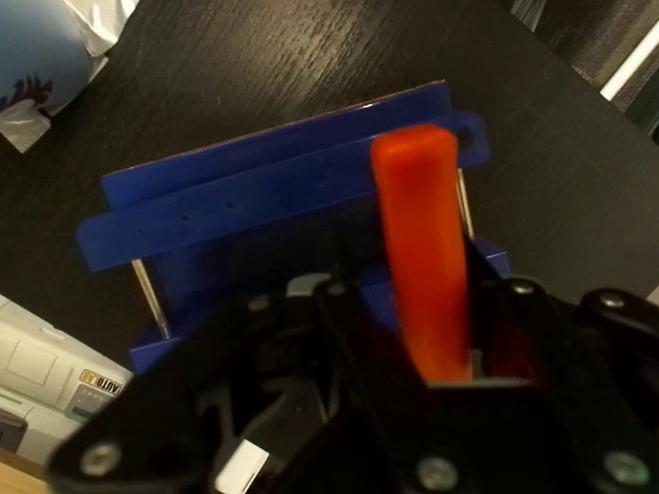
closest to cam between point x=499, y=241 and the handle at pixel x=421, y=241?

The handle at pixel x=421, y=241.

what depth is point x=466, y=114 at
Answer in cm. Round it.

Approx. 22 cm.

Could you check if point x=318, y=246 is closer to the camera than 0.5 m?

Yep.

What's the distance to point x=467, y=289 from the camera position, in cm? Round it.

Approx. 15 cm.

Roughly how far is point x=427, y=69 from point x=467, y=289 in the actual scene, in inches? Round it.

Approx. 7 in.

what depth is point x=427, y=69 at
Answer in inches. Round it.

Approx. 11 in.

